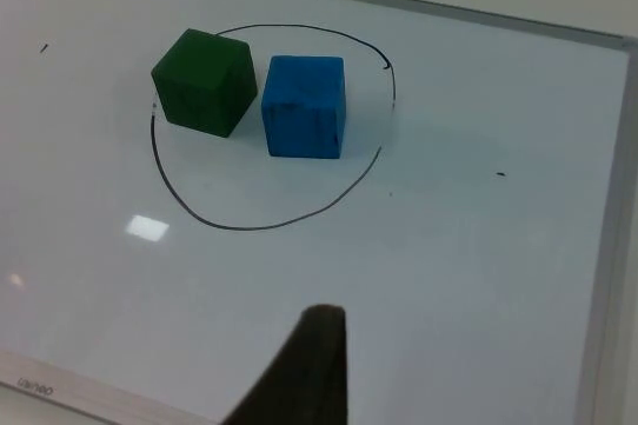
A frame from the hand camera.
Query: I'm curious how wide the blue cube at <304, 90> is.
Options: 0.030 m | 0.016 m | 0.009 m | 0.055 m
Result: 0.055 m
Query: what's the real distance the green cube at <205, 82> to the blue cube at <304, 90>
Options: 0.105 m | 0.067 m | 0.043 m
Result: 0.067 m
